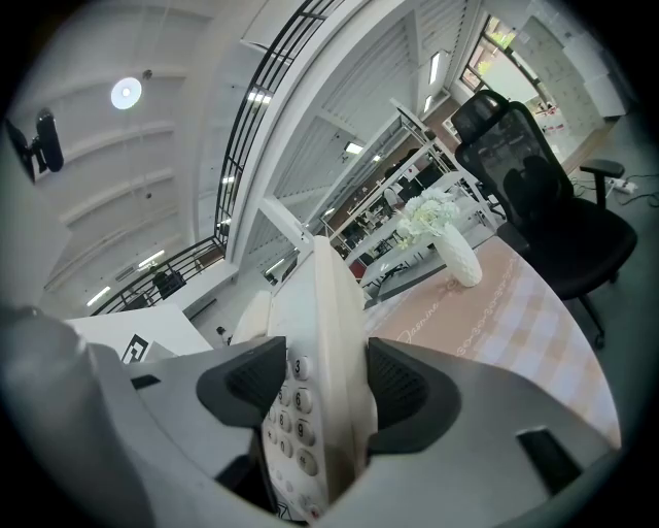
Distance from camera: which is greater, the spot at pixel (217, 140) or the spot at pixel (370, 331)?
Between the spot at pixel (217, 140) and the spot at pixel (370, 331), the greater distance from the camera belongs to the spot at pixel (217, 140).

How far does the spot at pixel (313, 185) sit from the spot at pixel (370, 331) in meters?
The distance of the spot at pixel (370, 331) from the spot at pixel (313, 185) is about 4.14 m.

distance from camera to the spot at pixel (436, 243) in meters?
From the viewpoint of this photo, the spot at pixel (436, 243) is 0.32 m away.

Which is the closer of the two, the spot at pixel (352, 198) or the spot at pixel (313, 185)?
Of the spot at pixel (313, 185) and the spot at pixel (352, 198), the one nearer the lens is the spot at pixel (313, 185).

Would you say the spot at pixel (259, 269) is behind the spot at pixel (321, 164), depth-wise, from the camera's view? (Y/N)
Y.

